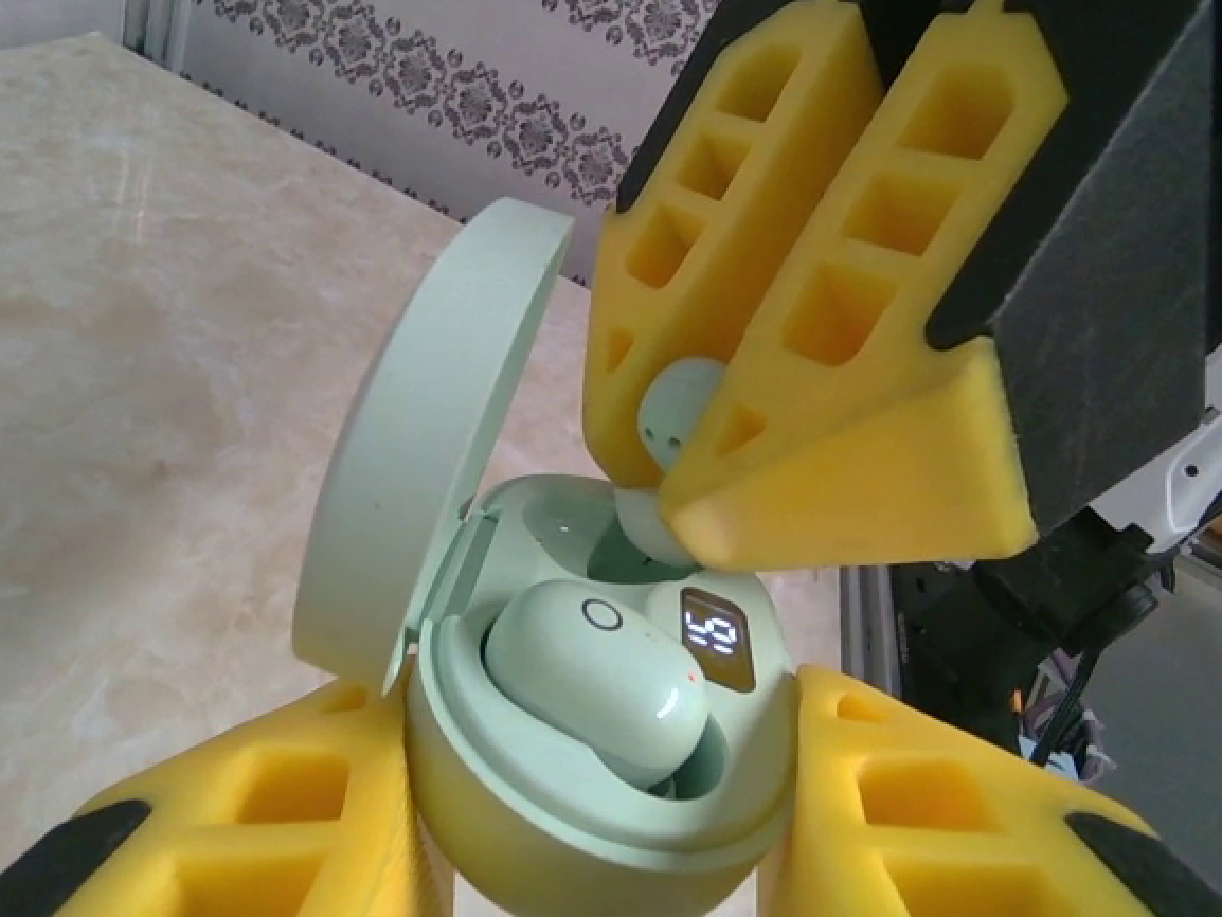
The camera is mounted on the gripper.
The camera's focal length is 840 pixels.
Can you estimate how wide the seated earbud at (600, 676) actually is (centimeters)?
1.3 centimeters.
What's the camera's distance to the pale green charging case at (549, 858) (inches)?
2.6 inches.
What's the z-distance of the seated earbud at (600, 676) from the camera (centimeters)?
7.2 centimeters.
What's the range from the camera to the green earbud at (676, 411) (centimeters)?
9.8 centimeters.
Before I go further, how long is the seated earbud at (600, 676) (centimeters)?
2.1 centimeters.
